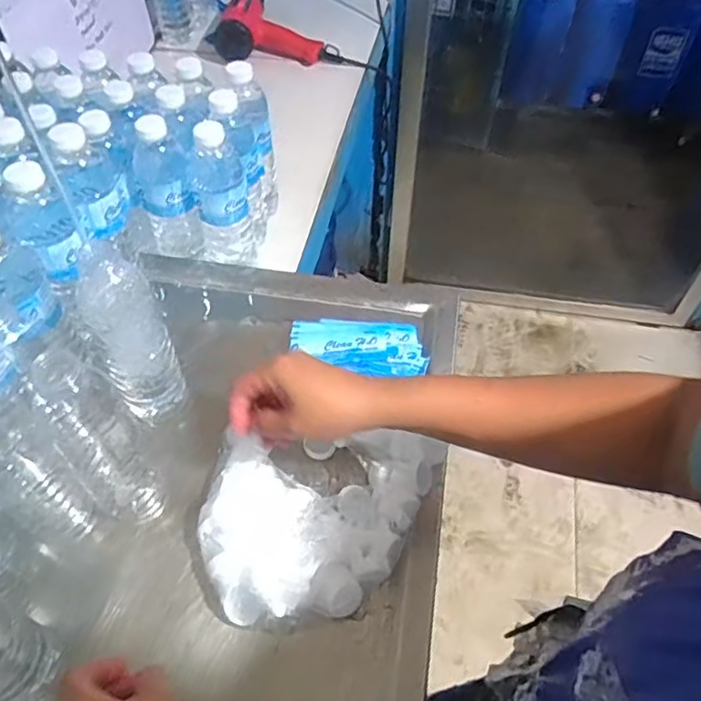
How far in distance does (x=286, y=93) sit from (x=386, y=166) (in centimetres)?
44.9

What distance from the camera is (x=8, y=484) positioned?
48.6cm

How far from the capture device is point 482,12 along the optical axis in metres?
1.909

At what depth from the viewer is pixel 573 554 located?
1.361 metres

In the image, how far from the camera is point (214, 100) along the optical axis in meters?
0.648

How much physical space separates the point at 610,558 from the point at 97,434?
119.9cm

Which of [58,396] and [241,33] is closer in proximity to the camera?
[58,396]

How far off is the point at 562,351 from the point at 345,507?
134.5 centimetres

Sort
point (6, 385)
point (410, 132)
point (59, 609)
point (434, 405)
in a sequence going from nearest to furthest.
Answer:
point (434, 405), point (6, 385), point (59, 609), point (410, 132)

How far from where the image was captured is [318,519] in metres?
0.508

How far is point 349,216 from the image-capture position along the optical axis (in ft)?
5.441

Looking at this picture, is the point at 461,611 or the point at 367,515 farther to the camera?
the point at 461,611

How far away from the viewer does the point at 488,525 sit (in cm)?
139.2

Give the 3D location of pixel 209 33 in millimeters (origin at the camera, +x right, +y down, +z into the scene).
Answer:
(-267, -602, 1134)

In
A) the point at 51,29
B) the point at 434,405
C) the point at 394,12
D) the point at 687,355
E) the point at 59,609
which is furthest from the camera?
the point at 687,355

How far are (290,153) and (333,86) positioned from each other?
0.153 m

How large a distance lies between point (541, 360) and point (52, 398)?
1439 millimetres

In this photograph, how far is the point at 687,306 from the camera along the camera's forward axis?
5.542 ft

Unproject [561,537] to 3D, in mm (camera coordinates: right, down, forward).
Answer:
(476, 423, 1372)

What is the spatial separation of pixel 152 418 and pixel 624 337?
1.521m

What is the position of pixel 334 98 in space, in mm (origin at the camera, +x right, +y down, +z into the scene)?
(-29, -468, 1116)

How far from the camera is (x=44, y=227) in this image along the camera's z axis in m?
0.539

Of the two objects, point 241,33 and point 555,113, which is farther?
point 555,113
